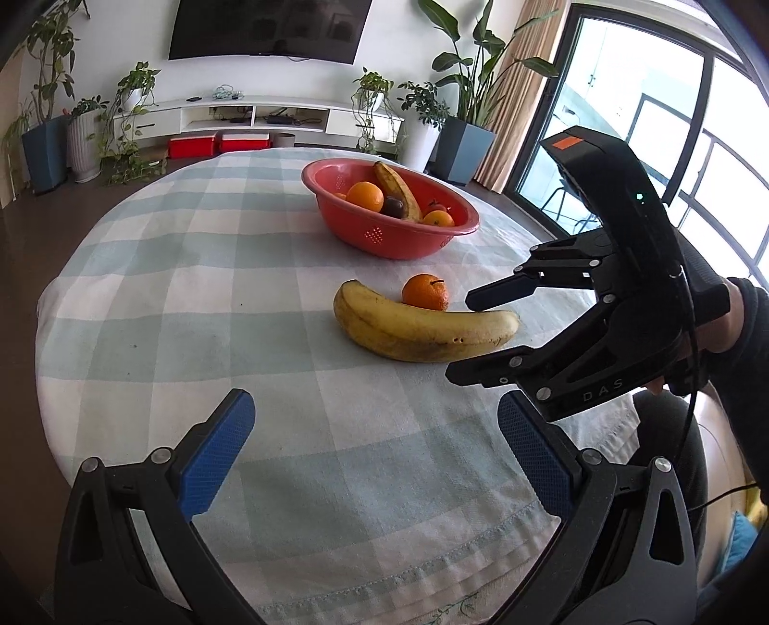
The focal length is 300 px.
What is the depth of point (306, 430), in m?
0.15
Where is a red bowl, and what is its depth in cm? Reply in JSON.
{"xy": [380, 235], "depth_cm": 25.5}
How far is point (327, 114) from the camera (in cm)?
163.3
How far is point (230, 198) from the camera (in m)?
0.32
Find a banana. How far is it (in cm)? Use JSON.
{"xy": [396, 331], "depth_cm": 18.9}
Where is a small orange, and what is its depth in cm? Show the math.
Location: (423, 292)
Edges: (403, 287), (448, 295)
Size in pixels = √((448 - 403)² + (295 - 287)²) = 46 px
Physical size ≈ 3.7 cm
Distance from the camera = focal length · physical size / size in pixels = 300 · 3.7 / 46 = 24.1 cm
